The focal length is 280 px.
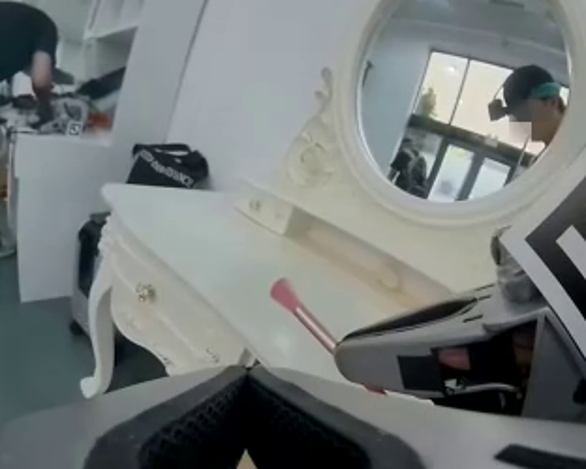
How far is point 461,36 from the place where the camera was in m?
0.52

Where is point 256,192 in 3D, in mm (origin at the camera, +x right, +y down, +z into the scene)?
(-83, -99, 648)

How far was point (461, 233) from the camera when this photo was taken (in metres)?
0.52

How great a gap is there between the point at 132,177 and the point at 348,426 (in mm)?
1073

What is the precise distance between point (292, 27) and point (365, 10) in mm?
264

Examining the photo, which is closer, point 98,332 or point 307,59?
point 98,332

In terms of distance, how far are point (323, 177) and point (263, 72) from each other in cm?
42.8

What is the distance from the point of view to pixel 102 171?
3.170 ft

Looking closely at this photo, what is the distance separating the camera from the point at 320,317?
1.234 ft

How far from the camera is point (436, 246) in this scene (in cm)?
55.2

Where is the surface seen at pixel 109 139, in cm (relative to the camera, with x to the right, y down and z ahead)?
(-73.0, -39.0, 96.1)

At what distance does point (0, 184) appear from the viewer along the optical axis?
1322mm

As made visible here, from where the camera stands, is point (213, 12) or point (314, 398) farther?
point (213, 12)

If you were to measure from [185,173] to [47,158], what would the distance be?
562 mm

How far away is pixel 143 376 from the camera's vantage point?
844 mm

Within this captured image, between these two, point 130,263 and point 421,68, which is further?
point 421,68

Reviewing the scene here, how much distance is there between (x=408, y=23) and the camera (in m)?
0.57
